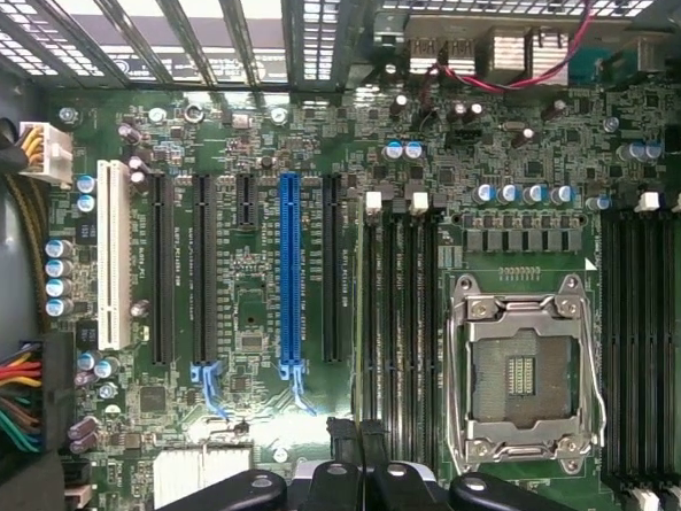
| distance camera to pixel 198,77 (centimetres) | 21.2 |
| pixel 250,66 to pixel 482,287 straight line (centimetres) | 15.3 |
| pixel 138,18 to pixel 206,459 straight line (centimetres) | 19.0 |
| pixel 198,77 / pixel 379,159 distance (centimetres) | 9.5 |
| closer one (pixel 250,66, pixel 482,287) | pixel 250,66 |
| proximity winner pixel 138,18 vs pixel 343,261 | pixel 138,18 |
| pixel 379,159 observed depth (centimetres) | 22.9 |
